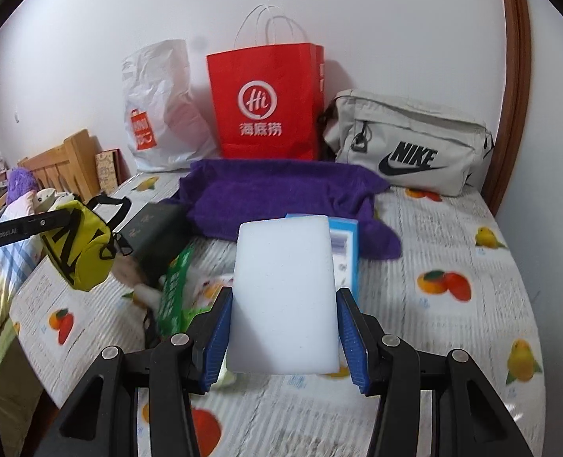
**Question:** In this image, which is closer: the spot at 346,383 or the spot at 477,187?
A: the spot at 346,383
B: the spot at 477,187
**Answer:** A: the spot at 346,383

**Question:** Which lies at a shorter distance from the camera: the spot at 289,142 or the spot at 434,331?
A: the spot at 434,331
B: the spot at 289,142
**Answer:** A: the spot at 434,331

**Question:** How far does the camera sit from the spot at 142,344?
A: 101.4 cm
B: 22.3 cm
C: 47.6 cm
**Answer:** B: 22.3 cm

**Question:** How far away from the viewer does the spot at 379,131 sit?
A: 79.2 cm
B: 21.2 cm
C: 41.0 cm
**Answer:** C: 41.0 cm

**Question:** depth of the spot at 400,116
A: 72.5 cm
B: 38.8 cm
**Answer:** B: 38.8 cm

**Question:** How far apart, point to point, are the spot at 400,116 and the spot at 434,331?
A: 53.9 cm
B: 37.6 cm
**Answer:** B: 37.6 cm

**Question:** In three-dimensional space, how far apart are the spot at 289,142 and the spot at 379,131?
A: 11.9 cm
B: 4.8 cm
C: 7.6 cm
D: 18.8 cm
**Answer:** D: 18.8 cm

